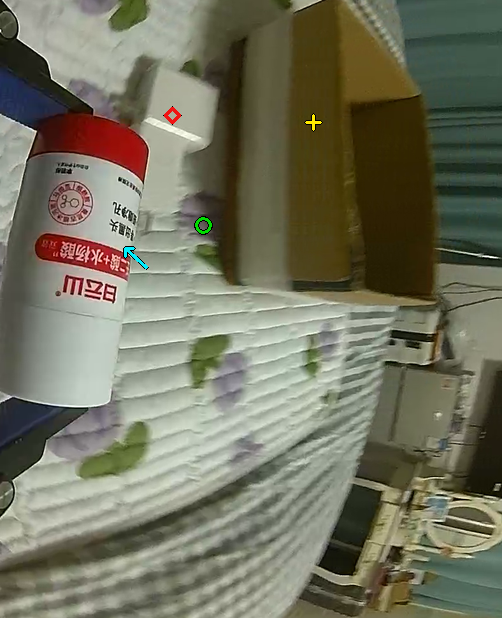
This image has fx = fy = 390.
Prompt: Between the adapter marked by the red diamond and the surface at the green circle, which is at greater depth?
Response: surface at the green circle

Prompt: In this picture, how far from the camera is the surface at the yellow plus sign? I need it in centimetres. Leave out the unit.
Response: 22.7

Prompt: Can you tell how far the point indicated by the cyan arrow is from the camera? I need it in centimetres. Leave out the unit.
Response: 9.6

